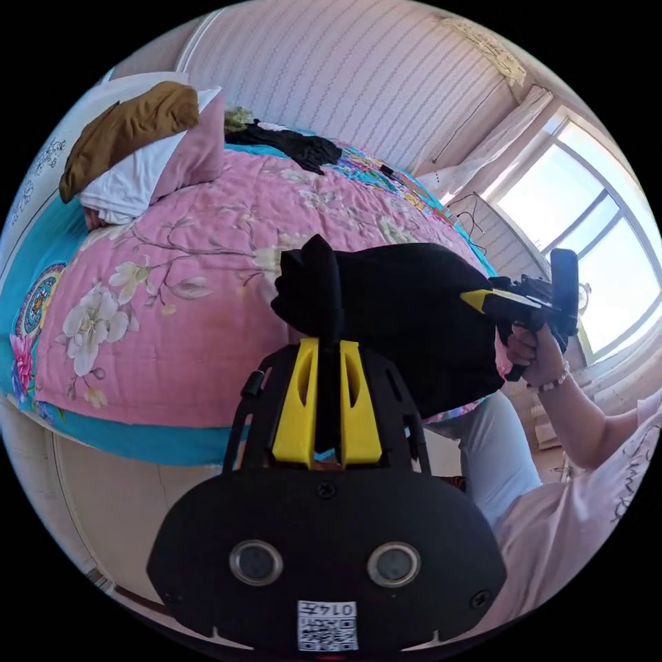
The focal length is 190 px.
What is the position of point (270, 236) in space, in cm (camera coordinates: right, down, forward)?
(-11.5, -18.6, 31.8)

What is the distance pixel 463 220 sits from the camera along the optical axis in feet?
5.390

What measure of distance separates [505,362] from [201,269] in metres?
0.920

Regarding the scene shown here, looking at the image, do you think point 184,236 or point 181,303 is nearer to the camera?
point 181,303

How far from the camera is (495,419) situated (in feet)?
1.358

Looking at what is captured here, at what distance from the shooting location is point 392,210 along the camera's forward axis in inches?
25.35

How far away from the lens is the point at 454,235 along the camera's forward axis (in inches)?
37.51

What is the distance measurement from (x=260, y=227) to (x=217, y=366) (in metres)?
0.267

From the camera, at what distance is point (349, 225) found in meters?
0.474

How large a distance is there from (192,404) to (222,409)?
36mm

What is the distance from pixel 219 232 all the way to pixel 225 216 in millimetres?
60

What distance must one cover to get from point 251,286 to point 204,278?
2.85 inches

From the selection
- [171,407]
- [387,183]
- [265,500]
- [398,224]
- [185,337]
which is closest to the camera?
[265,500]

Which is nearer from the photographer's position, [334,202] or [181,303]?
[181,303]

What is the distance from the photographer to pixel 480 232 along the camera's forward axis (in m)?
1.501

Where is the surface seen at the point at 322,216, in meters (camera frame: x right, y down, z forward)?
(-0.027, -0.307, 0.438)

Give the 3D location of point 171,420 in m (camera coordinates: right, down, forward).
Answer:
(-0.179, 0.091, 0.158)

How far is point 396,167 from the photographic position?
1404mm

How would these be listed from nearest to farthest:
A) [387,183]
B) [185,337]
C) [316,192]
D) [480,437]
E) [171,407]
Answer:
[171,407] < [185,337] < [480,437] < [316,192] < [387,183]

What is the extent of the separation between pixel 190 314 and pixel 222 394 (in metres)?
0.112

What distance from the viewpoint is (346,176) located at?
0.679m

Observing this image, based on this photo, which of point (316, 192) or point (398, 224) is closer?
point (316, 192)

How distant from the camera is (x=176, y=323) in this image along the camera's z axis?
0.652 feet
